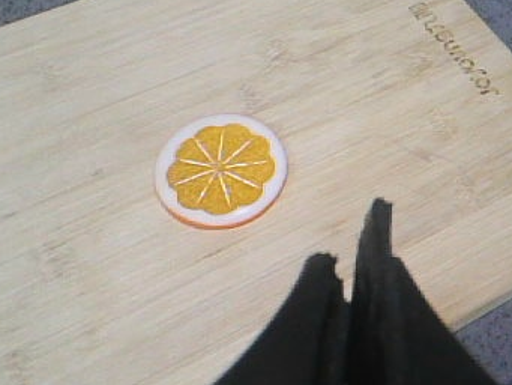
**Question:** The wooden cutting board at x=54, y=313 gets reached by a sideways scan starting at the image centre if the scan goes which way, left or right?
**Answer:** left

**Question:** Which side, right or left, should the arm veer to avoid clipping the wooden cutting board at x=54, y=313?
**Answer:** right

